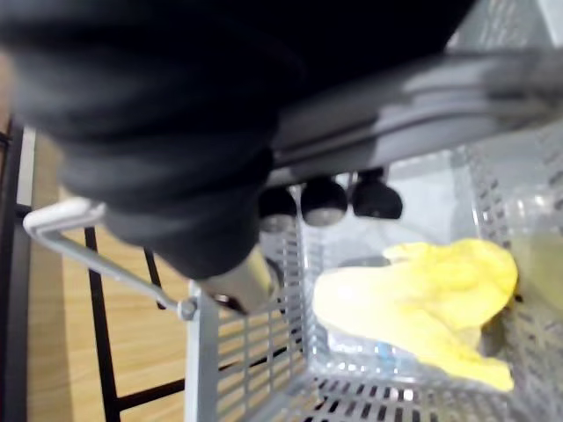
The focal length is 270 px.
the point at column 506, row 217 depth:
0.204 m
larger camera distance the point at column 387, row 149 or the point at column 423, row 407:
the point at column 423, row 407
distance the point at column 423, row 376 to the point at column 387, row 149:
0.292 m
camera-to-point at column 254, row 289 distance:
0.088 m
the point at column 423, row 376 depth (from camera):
0.269 m
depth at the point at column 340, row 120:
0.064 m
